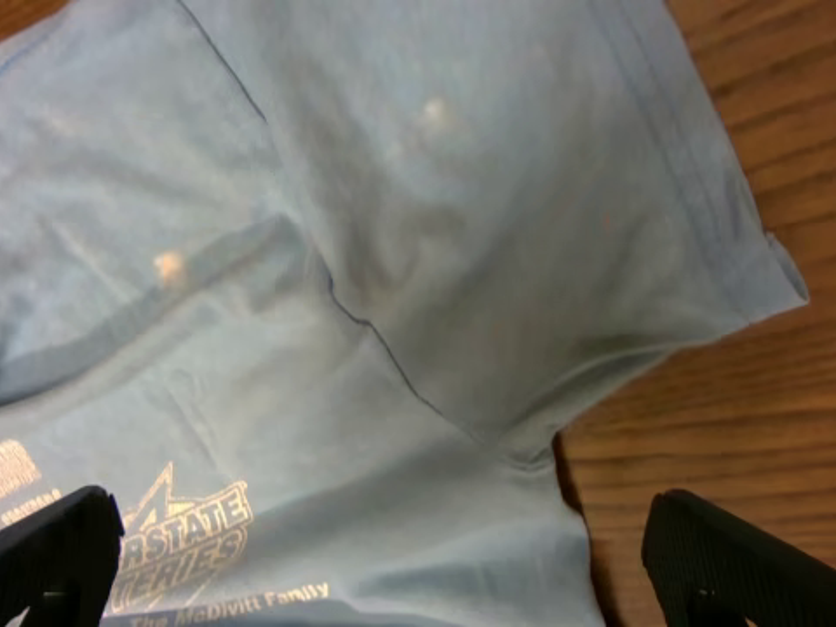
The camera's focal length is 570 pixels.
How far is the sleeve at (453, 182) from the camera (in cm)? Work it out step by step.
True size ~ 11.8 cm
Endpoints: (321, 249), (691, 63)
Size in the image = sqrt((691 - 321)**2 + (249 - 63)**2) = 414 px
Distance from the camera = focal length * true size / size in the image = 570 * 11.8 / 414 = 16.2 cm
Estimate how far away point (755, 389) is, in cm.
16.7
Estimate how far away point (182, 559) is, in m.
0.247
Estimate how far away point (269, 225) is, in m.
0.192
